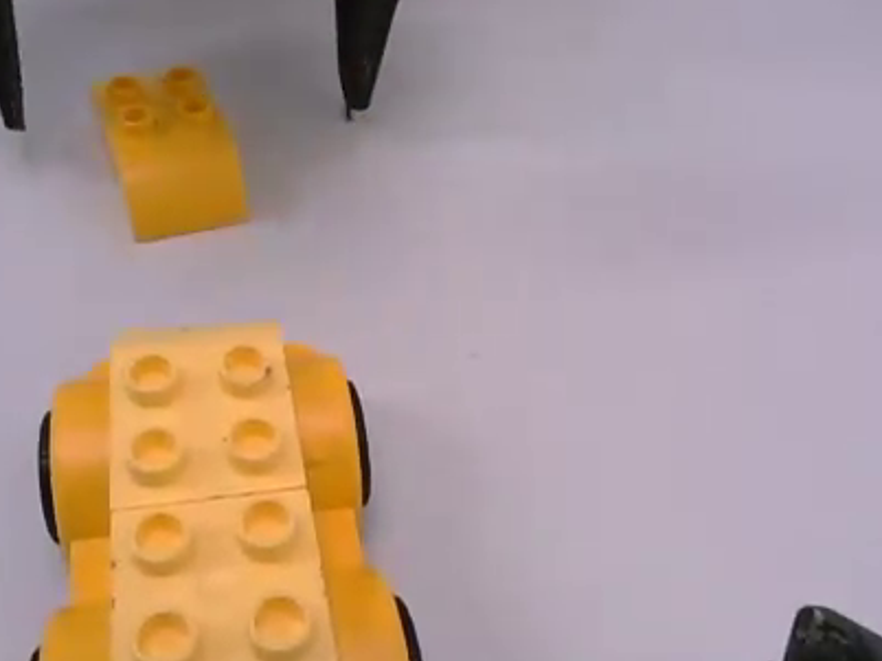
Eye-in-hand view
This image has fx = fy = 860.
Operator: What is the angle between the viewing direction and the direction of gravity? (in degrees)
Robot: 43 deg
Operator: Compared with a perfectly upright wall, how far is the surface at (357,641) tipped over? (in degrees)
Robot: 82 deg
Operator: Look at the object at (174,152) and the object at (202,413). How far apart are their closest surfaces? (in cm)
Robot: 7.4 centimeters
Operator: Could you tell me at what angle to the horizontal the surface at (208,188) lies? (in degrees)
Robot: 75 deg
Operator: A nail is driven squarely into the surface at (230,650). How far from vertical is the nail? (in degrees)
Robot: 3 deg
